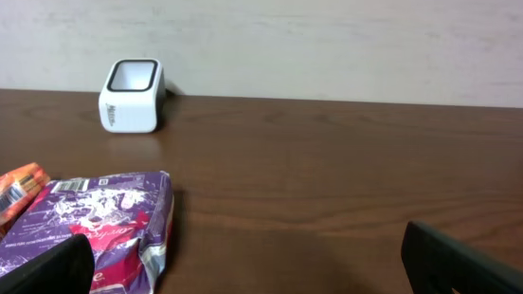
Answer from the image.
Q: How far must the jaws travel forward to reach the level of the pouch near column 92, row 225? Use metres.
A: Approx. 0.115 m
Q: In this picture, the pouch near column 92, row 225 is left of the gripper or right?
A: Left
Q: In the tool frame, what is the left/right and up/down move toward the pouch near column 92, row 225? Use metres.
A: 0.114 m to the left and 0.083 m down
